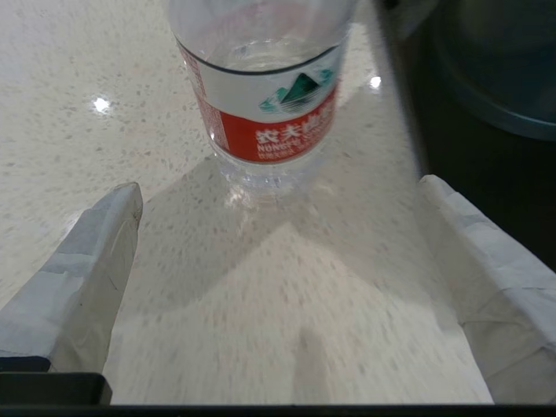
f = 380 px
So how far away from us is the bottle at 267,104 in this picture? Roughly is fine.
5 in

How far apart, point to point, are the spot at pixel 364,286 and the spot at pixel 167,190? Roughly is fine.
5 in

Distance of the spot at pixel 4,253 from the lens? Roughly is fine.
9 in

What distance separates the spot at pixel 364,286 from the camera? Roughly is fine.
8 in

